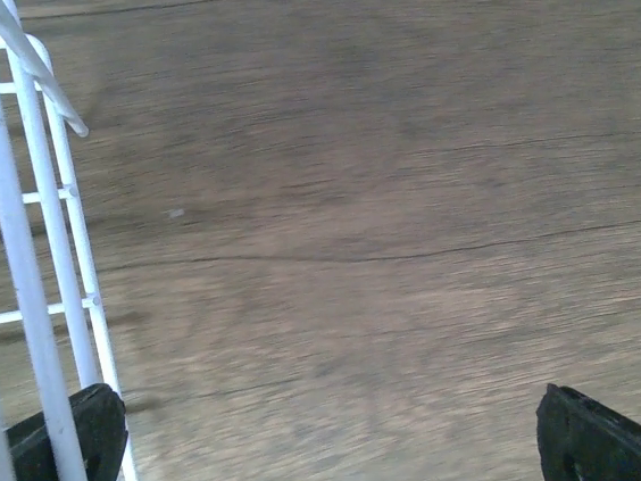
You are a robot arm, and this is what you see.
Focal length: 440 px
i need the depth for the spot at (185, 472) -> about 15.0 centimeters
Measure how much further back the spot at (263, 251) is relative to the spot at (558, 434). -> about 7.0 centimeters
What is the direct line distance between the spot at (361, 358) and the spot at (529, 466)? -> about 8.6 centimeters
Estimate, in the real 3D scene, the distance from the spot at (519, 250) to the spot at (106, 474). -> about 15.5 centimeters
Let me know the depth of the spot at (106, 474). -> about 8.7 centimeters
